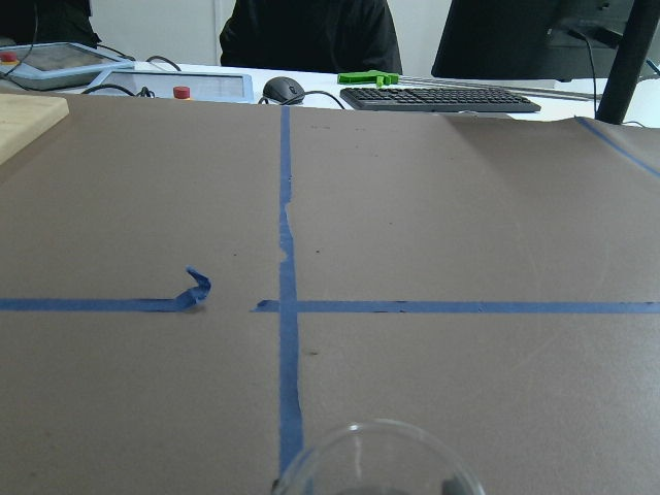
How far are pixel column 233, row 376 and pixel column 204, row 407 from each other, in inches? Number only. 0.8
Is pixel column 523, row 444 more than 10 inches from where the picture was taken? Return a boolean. false
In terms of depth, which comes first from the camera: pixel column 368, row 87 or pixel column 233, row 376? pixel column 233, row 376
